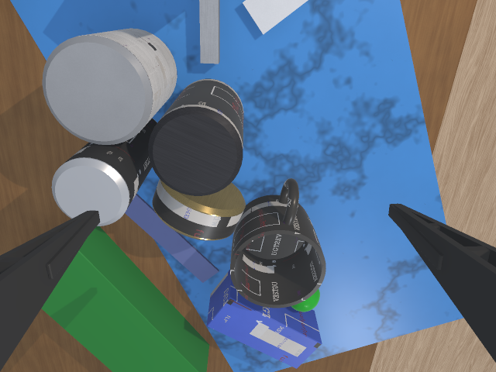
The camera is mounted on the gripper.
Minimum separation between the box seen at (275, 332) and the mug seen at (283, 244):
25 mm
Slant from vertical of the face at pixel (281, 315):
0°
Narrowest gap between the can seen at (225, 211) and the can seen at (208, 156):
23 mm
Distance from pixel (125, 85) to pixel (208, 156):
72 mm
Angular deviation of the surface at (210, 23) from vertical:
90°
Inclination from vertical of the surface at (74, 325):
90°
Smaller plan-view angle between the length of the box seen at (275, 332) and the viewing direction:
56°
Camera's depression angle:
65°
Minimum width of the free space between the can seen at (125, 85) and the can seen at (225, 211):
52 mm
